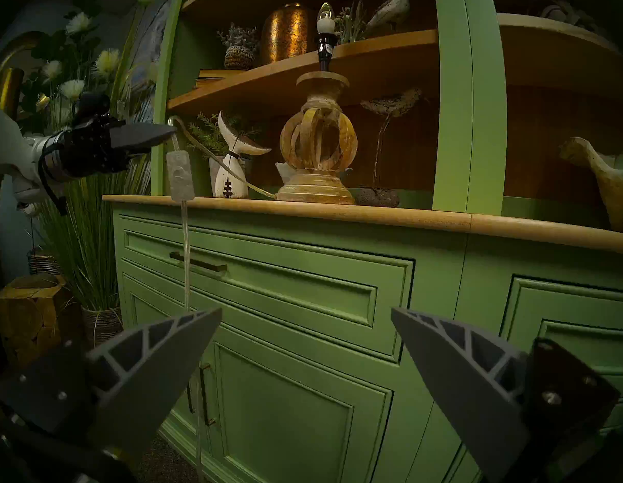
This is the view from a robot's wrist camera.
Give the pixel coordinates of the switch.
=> <180, 176>
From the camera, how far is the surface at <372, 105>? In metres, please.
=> 0.543
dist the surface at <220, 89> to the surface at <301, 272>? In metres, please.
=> 0.579
